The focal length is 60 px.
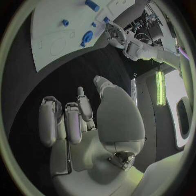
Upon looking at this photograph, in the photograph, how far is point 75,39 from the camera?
0.569 ft

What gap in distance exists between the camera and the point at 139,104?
179.4cm

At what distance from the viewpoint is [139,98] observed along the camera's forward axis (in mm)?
1881

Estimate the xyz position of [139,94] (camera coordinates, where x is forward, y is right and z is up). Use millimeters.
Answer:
(1969, 1816, 125)

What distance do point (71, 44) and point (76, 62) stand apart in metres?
0.154

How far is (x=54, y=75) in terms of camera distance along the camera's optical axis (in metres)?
0.227

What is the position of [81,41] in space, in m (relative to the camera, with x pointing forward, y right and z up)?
(0.214, -0.078, 0.226)

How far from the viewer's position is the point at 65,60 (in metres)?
0.272

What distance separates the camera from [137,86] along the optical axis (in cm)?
220.3

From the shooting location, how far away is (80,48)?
0.847 feet

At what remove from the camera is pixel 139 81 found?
7.146 feet

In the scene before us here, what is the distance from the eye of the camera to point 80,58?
362 millimetres

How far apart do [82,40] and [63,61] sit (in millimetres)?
141

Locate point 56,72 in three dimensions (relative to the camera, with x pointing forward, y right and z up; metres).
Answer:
(0.233, -0.217, 0.108)
